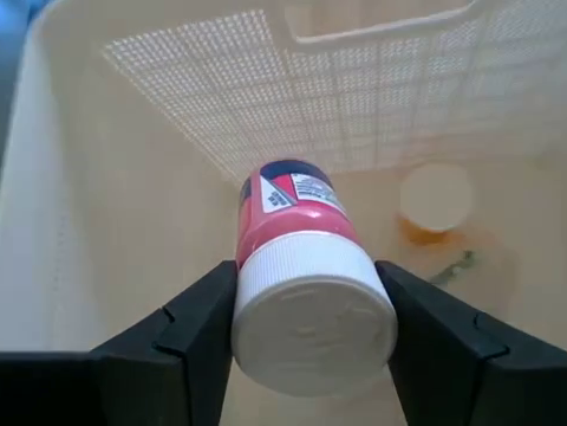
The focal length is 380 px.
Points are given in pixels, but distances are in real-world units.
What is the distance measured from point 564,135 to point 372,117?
14.0cm

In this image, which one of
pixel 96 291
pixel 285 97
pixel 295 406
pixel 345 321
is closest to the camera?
pixel 345 321

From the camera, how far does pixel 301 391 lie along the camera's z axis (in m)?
0.09

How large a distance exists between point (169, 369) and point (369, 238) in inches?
10.36

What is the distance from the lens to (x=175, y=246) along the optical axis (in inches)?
9.50

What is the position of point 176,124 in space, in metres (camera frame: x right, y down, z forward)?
(-0.068, -0.056, 0.239)

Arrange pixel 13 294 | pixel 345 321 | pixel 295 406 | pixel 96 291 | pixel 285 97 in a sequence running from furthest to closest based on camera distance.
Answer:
1. pixel 295 406
2. pixel 285 97
3. pixel 96 291
4. pixel 13 294
5. pixel 345 321

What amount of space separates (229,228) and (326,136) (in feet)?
0.37

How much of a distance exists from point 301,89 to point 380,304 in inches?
6.34

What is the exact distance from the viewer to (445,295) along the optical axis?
8.4 cm

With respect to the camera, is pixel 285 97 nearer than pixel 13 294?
No

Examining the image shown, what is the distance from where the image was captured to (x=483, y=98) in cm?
22.9

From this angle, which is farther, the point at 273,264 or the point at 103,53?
the point at 103,53

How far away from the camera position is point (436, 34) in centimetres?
18.1

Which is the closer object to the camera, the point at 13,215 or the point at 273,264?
the point at 273,264

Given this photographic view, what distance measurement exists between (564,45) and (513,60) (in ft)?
0.07

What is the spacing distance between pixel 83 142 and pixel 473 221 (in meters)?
0.28

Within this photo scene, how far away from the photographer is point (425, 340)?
0.250ft

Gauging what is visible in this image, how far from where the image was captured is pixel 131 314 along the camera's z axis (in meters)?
0.20

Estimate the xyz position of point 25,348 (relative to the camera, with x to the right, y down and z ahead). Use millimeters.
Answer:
(-96, 50, 135)

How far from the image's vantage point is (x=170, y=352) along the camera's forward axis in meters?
0.06

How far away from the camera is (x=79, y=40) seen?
0.539 feet

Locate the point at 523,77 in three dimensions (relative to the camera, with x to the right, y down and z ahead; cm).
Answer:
(12.9, -7.3, 21.2)
